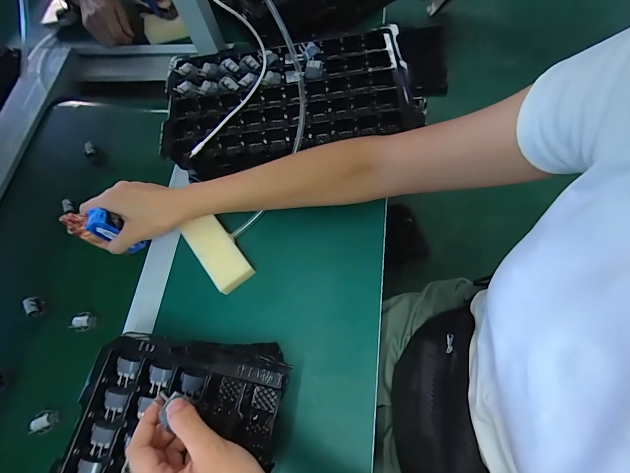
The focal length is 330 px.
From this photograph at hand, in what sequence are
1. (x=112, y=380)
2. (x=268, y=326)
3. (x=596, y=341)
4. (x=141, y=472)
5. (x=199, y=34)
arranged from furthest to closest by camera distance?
(x=199, y=34) > (x=268, y=326) > (x=112, y=380) > (x=141, y=472) > (x=596, y=341)

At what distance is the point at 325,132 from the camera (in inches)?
19.00

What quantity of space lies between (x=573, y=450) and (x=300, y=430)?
0.248 meters

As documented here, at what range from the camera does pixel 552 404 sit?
0.739 ft

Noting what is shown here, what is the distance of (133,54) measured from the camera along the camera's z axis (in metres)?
0.672

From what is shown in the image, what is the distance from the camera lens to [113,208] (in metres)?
0.402

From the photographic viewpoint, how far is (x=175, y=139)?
1.524 ft

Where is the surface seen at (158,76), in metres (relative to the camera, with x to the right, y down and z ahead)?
(-0.313, -0.320, 0.660)

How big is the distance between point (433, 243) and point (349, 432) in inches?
33.05

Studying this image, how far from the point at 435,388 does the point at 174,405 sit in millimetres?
322

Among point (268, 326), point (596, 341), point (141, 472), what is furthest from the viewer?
point (268, 326)

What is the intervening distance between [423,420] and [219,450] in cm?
28.3

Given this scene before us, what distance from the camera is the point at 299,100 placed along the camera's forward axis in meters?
0.498

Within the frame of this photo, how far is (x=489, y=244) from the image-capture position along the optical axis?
1.065 metres

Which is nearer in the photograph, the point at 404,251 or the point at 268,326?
the point at 268,326

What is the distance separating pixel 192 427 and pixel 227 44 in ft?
2.079

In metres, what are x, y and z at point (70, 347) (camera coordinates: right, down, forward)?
(-0.341, 0.155, 0.457)

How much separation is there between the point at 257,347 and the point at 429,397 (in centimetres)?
23.6

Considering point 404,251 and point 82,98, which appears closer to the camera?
point 82,98

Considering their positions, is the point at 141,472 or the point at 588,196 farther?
the point at 141,472

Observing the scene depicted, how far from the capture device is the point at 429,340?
1.547 ft

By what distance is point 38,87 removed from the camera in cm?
65.4

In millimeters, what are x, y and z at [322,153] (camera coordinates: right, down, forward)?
(8, -96, 381)
